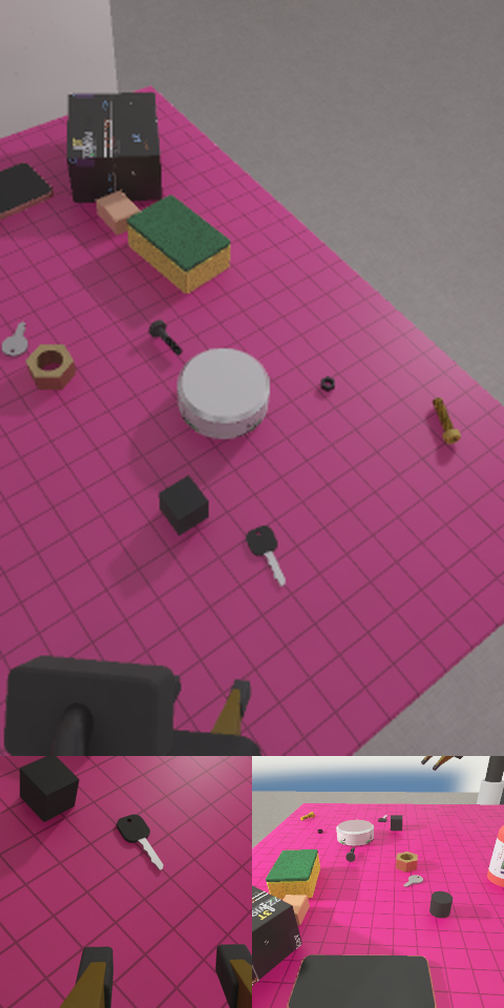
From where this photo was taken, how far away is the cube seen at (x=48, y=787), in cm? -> 27.5
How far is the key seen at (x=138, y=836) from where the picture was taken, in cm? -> 30.6
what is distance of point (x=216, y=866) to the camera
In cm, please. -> 31.4
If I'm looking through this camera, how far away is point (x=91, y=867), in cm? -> 28.5
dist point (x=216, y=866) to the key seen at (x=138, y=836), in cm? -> 6.8
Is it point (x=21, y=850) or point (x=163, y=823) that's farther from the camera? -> point (x=163, y=823)
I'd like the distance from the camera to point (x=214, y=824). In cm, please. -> 33.6
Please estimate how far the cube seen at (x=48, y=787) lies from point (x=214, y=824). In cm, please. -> 14.5
